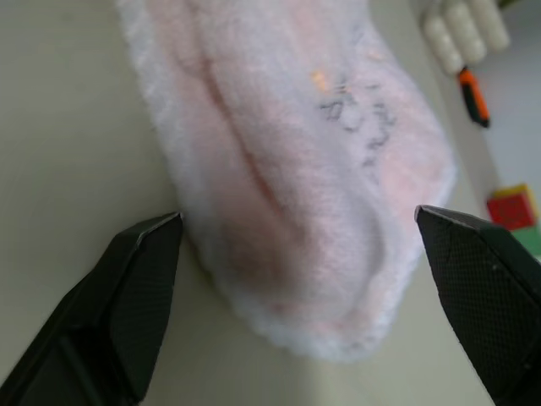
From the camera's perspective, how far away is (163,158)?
0.318 ft

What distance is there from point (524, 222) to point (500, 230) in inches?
16.87

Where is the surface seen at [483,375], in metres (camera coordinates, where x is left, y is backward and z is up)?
(-0.045, -0.070, -0.036)

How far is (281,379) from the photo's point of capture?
105mm

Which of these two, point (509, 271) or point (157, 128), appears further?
point (157, 128)

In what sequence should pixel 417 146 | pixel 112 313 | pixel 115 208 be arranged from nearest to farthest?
pixel 112 313 < pixel 115 208 < pixel 417 146

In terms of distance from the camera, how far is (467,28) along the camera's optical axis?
43.2cm

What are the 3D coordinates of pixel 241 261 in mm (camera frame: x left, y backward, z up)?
(8, -100, -18)

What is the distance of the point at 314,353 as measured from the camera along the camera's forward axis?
0.117 metres

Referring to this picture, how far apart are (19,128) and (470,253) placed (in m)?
0.107

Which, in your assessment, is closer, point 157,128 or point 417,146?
point 157,128

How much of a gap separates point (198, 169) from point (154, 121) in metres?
0.019

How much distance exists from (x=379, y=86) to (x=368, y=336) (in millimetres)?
120

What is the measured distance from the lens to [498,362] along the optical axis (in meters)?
0.065

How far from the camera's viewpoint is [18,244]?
0.071 meters

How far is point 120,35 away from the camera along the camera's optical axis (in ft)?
0.325

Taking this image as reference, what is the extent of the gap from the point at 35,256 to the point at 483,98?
2.144 ft

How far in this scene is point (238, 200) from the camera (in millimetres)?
100

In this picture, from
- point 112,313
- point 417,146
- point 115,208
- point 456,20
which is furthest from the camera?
point 456,20

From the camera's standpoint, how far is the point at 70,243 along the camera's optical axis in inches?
3.04

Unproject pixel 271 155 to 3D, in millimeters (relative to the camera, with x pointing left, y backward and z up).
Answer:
(-1, -97, 14)

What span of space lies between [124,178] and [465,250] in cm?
8.7

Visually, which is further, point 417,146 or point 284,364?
point 417,146
